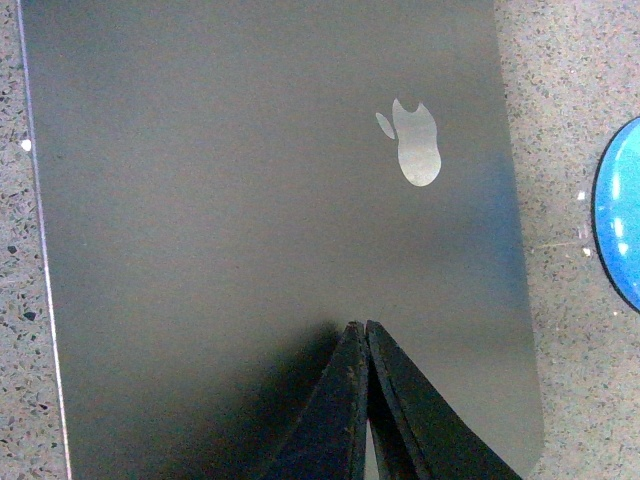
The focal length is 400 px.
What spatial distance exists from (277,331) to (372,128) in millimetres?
66

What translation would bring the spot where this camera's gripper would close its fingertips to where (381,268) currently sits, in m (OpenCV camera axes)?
(0.010, -0.016, 0.015)

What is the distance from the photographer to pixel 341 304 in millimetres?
104

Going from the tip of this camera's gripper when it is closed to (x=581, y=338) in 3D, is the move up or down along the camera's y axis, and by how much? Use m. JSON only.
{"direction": "down", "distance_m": 0.034}

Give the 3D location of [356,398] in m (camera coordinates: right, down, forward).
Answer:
(0.006, 0.028, 0.071)

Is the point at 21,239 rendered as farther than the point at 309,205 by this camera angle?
Yes

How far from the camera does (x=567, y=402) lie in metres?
0.229

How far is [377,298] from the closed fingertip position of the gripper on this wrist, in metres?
0.017

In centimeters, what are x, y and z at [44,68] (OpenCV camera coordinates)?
(-4.8, -3.1, 6.9)

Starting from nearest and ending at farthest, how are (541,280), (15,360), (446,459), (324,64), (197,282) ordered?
(446,459) → (197,282) → (324,64) → (15,360) → (541,280)

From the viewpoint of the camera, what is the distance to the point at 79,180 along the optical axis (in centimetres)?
7.1

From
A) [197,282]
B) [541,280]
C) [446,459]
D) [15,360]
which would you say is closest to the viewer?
[446,459]

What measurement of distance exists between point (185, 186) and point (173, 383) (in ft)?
0.131

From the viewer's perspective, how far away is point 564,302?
0.233 m

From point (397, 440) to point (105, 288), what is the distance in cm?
6.0

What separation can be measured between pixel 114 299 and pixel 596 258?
10.59 inches

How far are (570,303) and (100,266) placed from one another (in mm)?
251

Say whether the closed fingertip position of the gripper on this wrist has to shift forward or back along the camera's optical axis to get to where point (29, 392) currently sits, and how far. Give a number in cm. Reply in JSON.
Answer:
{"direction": "forward", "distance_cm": 4.8}

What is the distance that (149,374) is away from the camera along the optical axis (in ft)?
0.248

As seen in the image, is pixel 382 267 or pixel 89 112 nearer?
pixel 89 112

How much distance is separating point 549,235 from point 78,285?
24.1 cm

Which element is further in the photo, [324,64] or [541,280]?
[541,280]

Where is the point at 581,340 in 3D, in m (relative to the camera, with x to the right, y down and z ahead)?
(0.156, 0.057, 0.236)

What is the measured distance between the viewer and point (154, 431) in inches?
2.98

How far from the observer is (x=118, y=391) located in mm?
72

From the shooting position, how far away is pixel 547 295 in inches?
9.02

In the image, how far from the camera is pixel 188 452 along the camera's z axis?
0.260 ft
